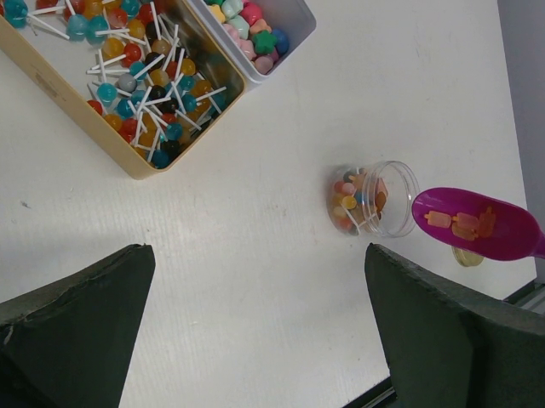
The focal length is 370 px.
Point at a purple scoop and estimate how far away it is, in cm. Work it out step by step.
Position in the image: (517, 241)
Endpoints: (508, 260), (524, 209)
Apparent span = √((524 − 508)² + (260 − 209)²) = 53 px
True span ≈ 5.1 cm
Depth = focal length × true span ÷ apparent span = 370 × 5.1 ÷ 53 = 35.6 cm
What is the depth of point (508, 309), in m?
0.082
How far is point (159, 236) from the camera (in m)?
0.307
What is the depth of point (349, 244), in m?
0.428
